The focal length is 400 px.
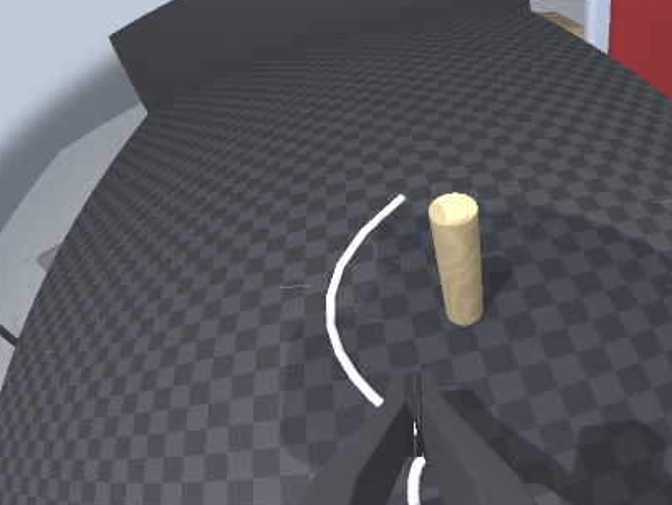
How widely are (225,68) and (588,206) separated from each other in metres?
0.716

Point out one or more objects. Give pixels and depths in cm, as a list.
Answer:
- cylinder (459, 255): 17.3 cm

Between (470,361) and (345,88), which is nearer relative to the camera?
(470,361)

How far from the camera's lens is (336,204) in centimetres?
32.5

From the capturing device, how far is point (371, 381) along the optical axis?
209 mm

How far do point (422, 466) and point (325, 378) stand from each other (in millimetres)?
77

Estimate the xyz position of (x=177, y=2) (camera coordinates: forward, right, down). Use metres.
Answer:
(0.623, -0.319, -0.469)

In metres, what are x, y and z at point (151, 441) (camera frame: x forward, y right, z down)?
(0.226, -0.128, 0.119)

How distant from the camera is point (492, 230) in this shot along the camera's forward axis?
0.255m

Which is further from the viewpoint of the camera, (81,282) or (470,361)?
(81,282)

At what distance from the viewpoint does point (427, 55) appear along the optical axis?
0.513 m

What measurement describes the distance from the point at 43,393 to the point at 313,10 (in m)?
0.710

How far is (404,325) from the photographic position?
0.744ft

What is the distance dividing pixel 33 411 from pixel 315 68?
0.585m

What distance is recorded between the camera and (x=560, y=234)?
0.768ft

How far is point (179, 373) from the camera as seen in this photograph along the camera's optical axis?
0.257m

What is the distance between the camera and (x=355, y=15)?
2.173 feet

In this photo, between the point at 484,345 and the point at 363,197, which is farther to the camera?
the point at 363,197
